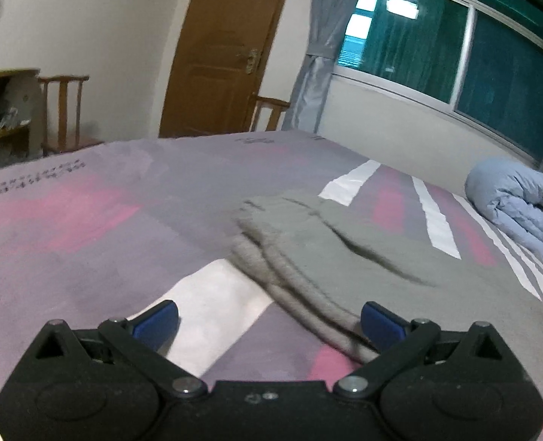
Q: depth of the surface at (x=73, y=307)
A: 13.0 centimeters.
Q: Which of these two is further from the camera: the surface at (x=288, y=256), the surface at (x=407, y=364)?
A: The surface at (x=288, y=256).
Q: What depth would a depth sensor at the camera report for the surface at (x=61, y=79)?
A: 103.8 centimeters.
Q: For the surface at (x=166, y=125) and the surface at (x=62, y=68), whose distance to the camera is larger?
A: The surface at (x=166, y=125).
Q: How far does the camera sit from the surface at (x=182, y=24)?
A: 176.9 centimeters.
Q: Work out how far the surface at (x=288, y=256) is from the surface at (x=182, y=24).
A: 237.1 centimeters.
